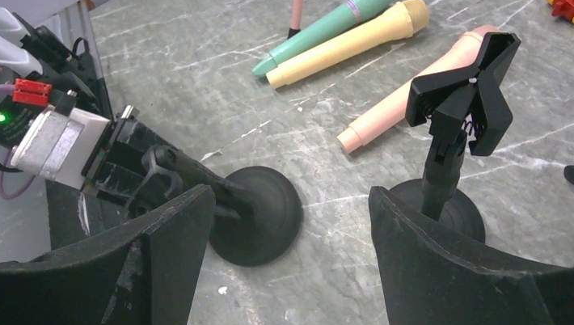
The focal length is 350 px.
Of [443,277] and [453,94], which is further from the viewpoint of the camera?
[453,94]

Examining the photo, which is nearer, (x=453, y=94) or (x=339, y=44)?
(x=453, y=94)

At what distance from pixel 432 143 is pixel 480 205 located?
0.650 feet

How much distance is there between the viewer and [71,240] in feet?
1.54

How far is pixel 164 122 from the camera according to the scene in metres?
0.53

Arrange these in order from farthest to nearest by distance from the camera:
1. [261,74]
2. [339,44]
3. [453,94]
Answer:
[261,74] → [339,44] → [453,94]

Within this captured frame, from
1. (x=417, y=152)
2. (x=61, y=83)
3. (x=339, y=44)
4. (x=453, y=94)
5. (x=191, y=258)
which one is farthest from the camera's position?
(x=339, y=44)

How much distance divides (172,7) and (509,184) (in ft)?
2.10

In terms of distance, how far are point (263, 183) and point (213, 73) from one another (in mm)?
233

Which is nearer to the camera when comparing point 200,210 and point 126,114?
point 200,210

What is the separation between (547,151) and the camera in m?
0.36

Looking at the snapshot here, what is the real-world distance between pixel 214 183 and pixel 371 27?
304 mm

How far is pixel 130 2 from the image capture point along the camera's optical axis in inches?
28.46

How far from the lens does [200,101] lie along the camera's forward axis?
1.749 feet

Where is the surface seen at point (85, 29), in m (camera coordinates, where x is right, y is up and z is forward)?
(-0.407, 0.269, 0.713)

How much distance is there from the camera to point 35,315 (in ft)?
0.19

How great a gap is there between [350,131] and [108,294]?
0.36 metres

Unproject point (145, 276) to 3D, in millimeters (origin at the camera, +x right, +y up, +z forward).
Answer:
(-36, -29, 91)

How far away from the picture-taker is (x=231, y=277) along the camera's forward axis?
39.3cm

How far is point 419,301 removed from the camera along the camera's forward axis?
3.38 inches

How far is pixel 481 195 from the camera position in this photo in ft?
1.18

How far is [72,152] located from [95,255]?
198 millimetres

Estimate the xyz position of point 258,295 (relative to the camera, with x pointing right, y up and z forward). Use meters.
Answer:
(-0.030, -0.140, 0.377)
